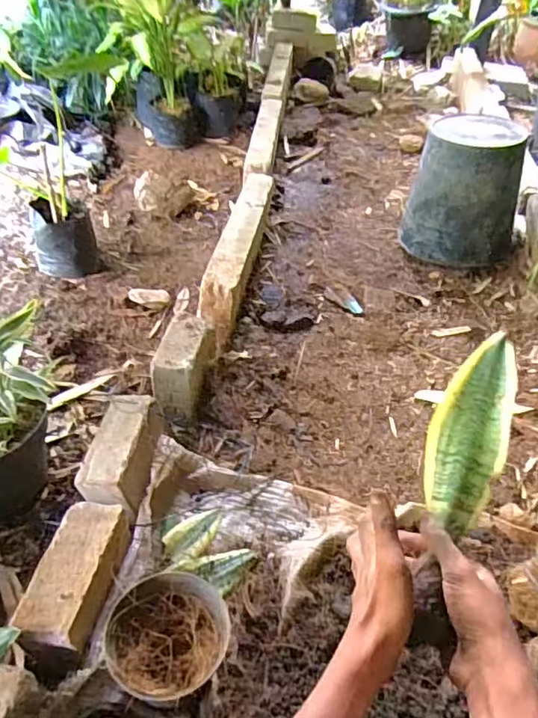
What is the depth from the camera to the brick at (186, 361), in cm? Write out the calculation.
Edges: (201, 318), (167, 420)
Physical span across the view ≈ 21.1 cm
Span in the image = √((201 − 167)² + (420 − 318)²) = 108 px
Focal length ≈ 550 px
Distance from the camera = focal length × physical span / span in the image = 550 × 21.1 / 108 = 107.5 cm
